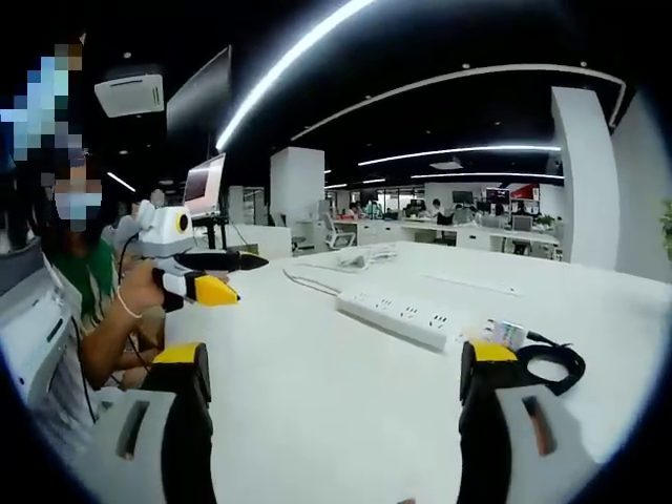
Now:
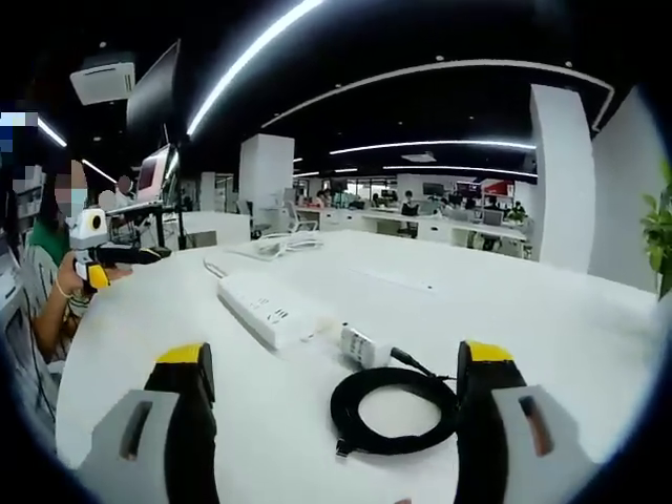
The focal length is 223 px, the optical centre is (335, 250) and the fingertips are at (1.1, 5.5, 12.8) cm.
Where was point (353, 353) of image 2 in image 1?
[505, 340]
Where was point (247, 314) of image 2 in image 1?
[398, 324]
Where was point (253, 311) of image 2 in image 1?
[408, 320]
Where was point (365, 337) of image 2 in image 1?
[517, 325]
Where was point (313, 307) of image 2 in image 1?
[453, 311]
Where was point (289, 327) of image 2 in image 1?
[450, 329]
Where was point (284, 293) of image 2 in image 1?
[420, 302]
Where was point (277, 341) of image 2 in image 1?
[446, 344]
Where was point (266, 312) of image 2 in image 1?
[424, 319]
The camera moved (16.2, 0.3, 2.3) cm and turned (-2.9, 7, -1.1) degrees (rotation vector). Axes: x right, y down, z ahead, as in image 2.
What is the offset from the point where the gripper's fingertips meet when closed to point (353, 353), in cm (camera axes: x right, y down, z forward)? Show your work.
In image 1: (505, 340)
Lens distortion: too large to triangulate
Estimated depth ≈ 20.2 cm
Right of the camera ≈ 1.8 cm
Down from the camera ≈ 10.1 cm
Offset = (right, down, depth) - fingertips = (1.8, 10.1, 20.2) - (1.1, 5.5, 12.8) = (0.7, 4.6, 7.4) cm
Between the fingers? no
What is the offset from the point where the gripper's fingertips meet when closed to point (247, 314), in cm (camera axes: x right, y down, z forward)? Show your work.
In image 1: (398, 324)
Lens distortion: too large to triangulate
Estimated depth ≈ 26.5 cm
Right of the camera ≈ -11.4 cm
Down from the camera ≈ 8.3 cm
Offset = (right, down, depth) - fingertips = (-11.4, 8.3, 26.5) - (1.1, 5.5, 12.8) = (-12.5, 2.8, 13.7) cm
Between the fingers? no
